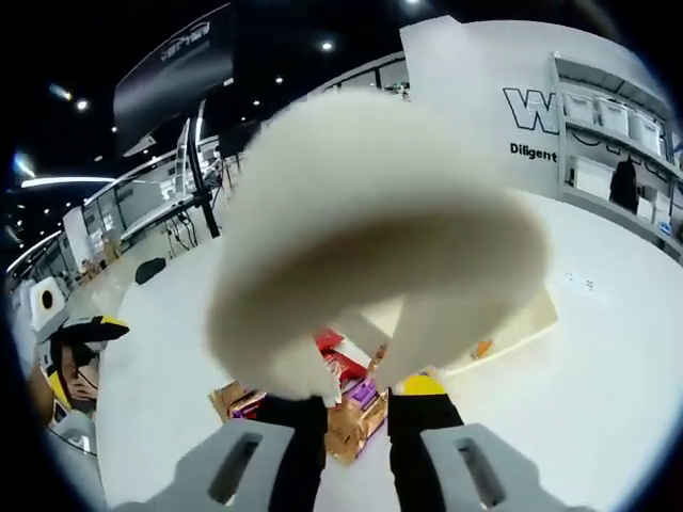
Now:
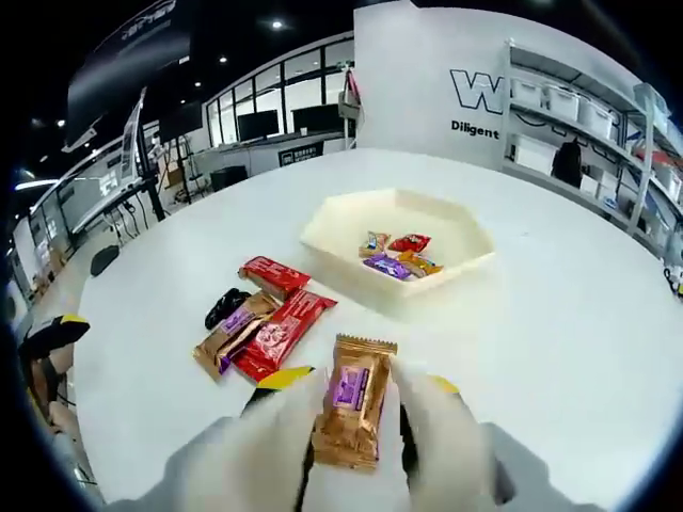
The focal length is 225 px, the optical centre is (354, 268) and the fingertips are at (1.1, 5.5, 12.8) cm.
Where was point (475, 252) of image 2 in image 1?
[539, 322]
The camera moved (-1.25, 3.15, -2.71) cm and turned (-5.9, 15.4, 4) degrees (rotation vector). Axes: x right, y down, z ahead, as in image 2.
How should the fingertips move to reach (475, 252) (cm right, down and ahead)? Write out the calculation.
Same point in image 1: (539, 322)
Lens distortion: too large to triangulate
Estimated depth ~ 22.1 cm
Right of the camera ~ 13.2 cm
Down from the camera ~ -1.8 cm
Offset = (right, down, depth) - fingertips = (13.2, -1.8, 22.1) - (1.1, 5.5, 12.8) = (12.1, -7.3, 9.3) cm
Between the fingers? no
